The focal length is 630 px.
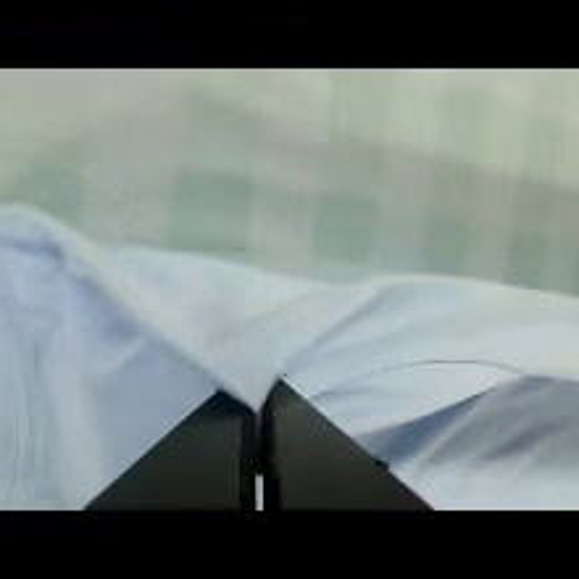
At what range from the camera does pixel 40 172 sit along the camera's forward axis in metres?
0.242

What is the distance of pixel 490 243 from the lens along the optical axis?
40.6 centimetres

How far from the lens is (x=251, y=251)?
0.992ft

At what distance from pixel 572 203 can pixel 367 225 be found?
0.186m

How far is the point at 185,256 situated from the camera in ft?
0.921

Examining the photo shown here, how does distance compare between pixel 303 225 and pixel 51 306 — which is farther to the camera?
pixel 303 225

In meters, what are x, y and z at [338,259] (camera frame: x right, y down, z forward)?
(0.025, -0.016, 0.334)

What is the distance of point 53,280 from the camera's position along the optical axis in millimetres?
249

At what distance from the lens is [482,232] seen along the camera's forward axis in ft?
1.298

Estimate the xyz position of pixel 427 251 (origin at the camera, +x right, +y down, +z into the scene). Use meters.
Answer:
(0.082, -0.023, 0.377)

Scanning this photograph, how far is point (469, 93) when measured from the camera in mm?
372

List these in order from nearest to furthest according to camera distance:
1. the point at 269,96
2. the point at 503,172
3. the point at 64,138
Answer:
the point at 64,138 < the point at 269,96 < the point at 503,172

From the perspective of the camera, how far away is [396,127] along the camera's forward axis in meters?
0.343

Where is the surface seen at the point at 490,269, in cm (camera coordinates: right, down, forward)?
(13.0, -1.3, 41.3)

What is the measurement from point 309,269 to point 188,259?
6.9 centimetres

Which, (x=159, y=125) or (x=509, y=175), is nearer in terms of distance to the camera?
(x=159, y=125)

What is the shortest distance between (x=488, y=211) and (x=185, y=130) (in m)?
0.207

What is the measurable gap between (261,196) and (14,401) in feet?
0.466

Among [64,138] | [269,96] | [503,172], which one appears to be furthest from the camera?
[503,172]

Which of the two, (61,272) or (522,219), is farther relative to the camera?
(522,219)

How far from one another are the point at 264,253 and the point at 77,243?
9.1cm

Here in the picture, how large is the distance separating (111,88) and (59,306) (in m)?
0.091

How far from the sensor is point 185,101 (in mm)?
273
